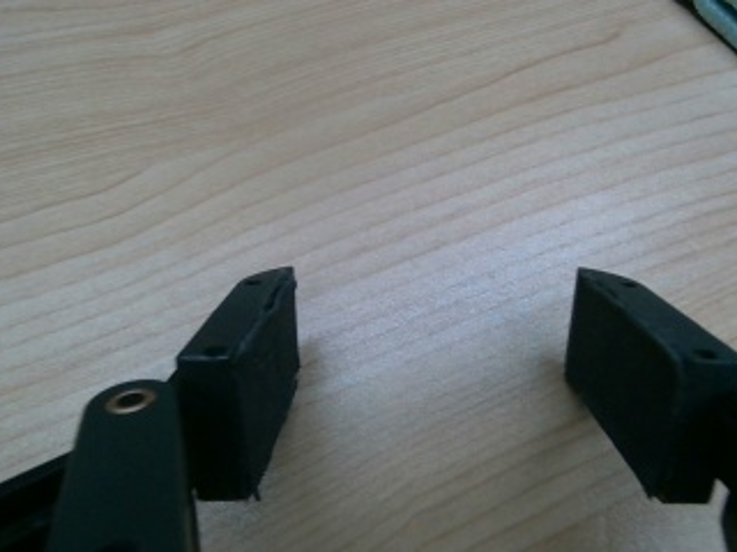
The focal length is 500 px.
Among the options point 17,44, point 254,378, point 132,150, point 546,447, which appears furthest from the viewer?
point 17,44

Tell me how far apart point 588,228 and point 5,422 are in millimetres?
138

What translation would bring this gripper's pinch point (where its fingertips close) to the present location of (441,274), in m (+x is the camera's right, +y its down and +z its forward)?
(0.004, -0.008, 0.005)

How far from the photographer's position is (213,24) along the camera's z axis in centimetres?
17.3

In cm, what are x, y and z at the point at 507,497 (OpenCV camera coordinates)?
(2.6, 4.2, 9.3)

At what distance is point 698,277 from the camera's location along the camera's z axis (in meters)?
0.115

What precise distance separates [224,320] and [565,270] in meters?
0.081

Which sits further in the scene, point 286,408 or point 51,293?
point 51,293

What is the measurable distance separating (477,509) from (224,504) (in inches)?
1.86

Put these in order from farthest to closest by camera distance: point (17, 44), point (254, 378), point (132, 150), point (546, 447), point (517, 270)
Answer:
point (17, 44) > point (132, 150) > point (517, 270) > point (546, 447) > point (254, 378)

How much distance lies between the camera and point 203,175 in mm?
137

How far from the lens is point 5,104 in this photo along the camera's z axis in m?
0.154

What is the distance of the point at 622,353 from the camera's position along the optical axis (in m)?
0.073

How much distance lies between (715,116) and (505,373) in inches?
4.19

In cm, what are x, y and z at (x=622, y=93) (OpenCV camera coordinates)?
(7.7, -5.6, 14.9)

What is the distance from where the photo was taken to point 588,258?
0.119m

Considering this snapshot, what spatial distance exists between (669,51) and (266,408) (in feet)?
0.551

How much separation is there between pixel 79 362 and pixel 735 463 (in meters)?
0.120

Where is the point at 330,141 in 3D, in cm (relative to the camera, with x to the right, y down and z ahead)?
(-1.1, -3.8, 14.2)

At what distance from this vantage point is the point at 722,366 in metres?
0.060

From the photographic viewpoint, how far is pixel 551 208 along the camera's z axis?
127 millimetres

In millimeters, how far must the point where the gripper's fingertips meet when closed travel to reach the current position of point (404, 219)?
26

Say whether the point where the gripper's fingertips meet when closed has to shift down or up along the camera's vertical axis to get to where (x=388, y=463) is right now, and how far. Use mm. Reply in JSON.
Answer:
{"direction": "down", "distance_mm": 29}

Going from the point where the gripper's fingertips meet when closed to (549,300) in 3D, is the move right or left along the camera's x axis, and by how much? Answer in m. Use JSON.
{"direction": "right", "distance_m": 0.028}

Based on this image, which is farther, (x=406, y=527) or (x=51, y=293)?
(x=51, y=293)

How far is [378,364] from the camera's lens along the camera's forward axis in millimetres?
107

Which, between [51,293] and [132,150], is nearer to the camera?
[51,293]
